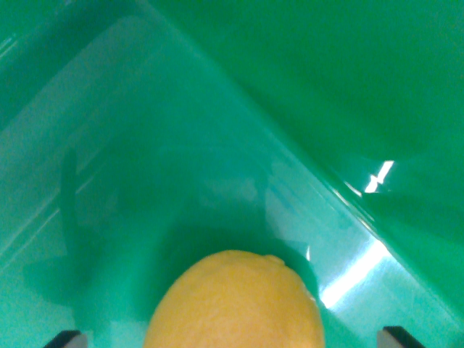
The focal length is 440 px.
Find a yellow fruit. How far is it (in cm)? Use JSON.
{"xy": [237, 299], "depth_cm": 12.1}
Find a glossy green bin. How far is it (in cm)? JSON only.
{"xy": [176, 132], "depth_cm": 16.1}
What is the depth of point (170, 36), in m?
0.160
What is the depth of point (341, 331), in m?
0.135
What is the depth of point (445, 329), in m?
0.183
